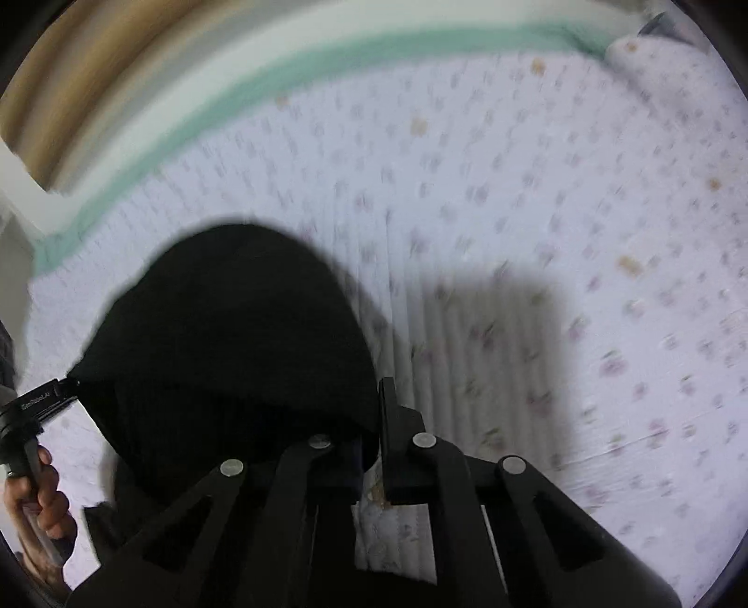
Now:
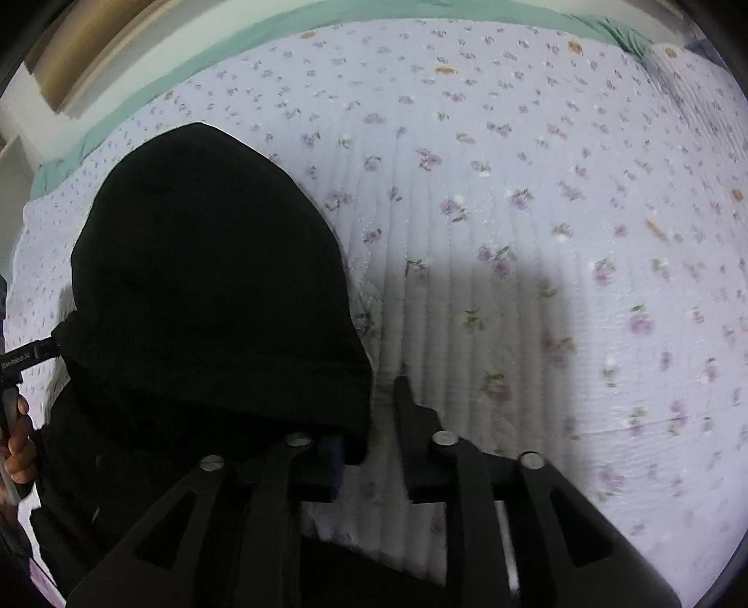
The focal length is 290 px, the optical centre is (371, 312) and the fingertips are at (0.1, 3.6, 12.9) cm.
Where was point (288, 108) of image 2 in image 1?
[279, 188]
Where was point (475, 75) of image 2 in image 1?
[447, 126]
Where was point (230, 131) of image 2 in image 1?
[229, 216]
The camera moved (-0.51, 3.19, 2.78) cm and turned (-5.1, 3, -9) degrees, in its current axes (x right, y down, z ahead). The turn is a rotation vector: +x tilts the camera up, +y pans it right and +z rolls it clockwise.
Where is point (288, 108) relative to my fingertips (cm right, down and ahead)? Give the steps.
In image 1: (279, 188)
Lens distortion: too large to triangulate
Depth by eye ~ 20.4 cm
Right of the camera ~ -7.4 cm
Down from the camera ~ -18.3 cm
From the fingertips = (right, down, depth) - fingertips = (-7.4, -18.3, 20.4) - (0.1, 3.6, 12.9) = (-7.5, -21.9, 7.5) cm
Between the fingers? no
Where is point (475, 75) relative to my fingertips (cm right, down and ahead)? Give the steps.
In image 1: (447, 126)
Lens distortion: too large to triangulate
Depth by eye ~ 17.6 cm
Right of the camera ~ 9.1 cm
Down from the camera ~ -20.8 cm
From the fingertips = (right, down, depth) - fingertips = (9.1, -20.8, 17.6) - (0.1, 3.6, 12.9) = (9.0, -24.4, 4.7) cm
Between the fingers? no
